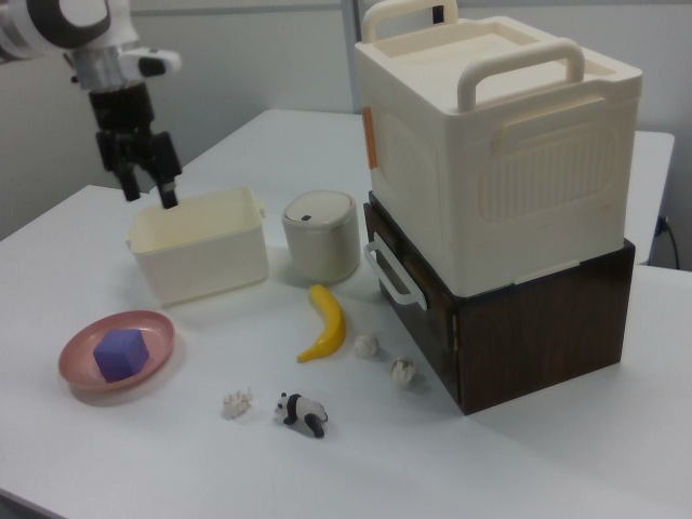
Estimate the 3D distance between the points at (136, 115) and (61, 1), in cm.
17.2
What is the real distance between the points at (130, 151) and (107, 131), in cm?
3.8
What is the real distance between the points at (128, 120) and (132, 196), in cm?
14.1
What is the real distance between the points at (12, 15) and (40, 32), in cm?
3.2
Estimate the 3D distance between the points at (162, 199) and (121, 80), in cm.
16.0
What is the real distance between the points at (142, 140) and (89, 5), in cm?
17.6
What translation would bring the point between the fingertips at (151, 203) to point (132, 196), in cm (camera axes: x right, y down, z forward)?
-3.5, -1.3, 2.3
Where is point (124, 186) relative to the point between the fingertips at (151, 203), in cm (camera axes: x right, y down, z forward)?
-4.2, -2.6, 1.1
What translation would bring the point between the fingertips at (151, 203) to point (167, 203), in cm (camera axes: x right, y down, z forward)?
3.2, 0.3, -3.9
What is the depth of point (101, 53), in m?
0.80
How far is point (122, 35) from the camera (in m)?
0.81
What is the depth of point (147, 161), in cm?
87.0
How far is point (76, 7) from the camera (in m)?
0.72
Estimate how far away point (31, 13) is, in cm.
69.6
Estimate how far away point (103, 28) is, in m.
0.78
